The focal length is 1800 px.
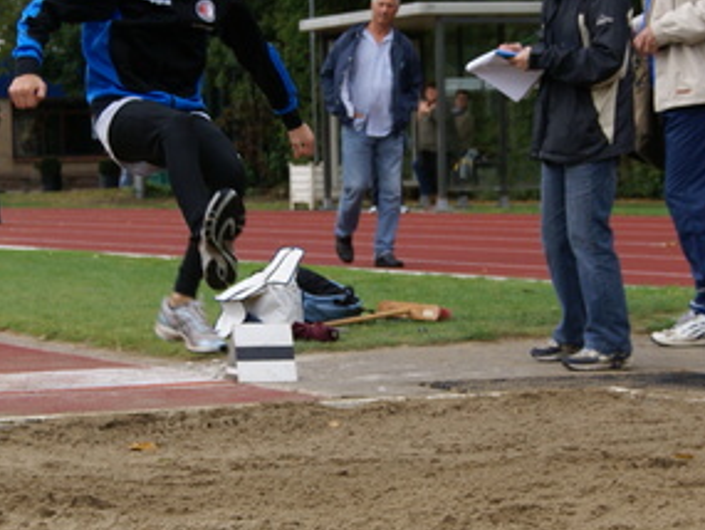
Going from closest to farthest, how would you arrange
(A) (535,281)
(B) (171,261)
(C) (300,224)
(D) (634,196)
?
(A) (535,281)
(B) (171,261)
(C) (300,224)
(D) (634,196)

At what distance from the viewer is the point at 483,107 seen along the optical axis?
89.6ft

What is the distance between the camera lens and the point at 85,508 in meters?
4.74

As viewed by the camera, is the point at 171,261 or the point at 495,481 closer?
the point at 495,481

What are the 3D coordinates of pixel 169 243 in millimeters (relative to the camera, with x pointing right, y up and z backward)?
(-2080, 239, -20439)

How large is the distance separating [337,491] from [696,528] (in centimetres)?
106

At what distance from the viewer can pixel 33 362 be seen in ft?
27.8

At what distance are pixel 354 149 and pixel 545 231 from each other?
6.11 metres

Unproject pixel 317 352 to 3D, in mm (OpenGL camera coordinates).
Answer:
(-169, -427, -8780)

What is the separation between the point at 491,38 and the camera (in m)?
27.5

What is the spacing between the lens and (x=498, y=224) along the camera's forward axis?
21512 millimetres

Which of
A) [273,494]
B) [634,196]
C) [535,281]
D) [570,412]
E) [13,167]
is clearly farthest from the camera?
[13,167]

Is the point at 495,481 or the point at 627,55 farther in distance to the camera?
the point at 627,55

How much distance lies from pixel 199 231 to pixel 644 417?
8.17 feet

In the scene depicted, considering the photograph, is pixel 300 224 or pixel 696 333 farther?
pixel 300 224

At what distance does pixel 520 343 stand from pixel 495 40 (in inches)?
735

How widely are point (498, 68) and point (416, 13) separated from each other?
1806cm

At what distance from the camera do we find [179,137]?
814cm

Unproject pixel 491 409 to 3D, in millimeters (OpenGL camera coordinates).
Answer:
(511, -534, -6680)

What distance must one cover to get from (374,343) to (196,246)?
4.05 ft

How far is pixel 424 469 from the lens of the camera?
534 centimetres

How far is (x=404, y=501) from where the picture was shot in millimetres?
4789

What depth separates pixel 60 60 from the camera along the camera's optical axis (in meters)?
49.3
